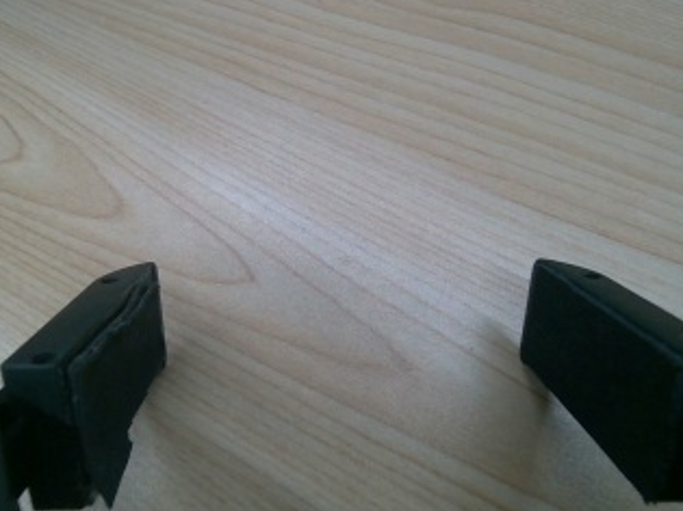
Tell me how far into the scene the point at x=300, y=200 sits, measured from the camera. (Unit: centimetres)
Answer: Approx. 13.0 cm
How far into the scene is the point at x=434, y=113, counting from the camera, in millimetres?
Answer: Approx. 145 mm
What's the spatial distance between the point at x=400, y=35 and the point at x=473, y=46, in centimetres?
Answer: Approx. 2.5 cm
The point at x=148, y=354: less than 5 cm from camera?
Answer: Nope
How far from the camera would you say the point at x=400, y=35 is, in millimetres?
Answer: Approx. 163 mm
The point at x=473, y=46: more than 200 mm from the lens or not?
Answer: Nope
